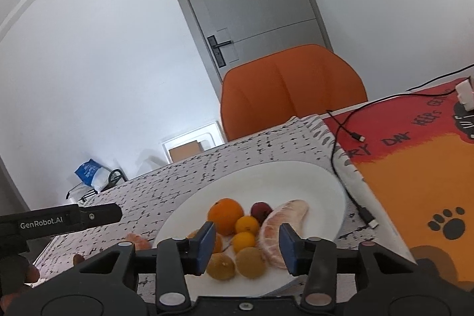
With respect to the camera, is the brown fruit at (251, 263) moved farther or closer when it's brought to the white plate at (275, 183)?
farther
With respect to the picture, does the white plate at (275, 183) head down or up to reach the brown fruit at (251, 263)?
down
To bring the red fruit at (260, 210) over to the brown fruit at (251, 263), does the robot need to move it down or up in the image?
down
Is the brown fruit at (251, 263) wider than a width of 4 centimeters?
no
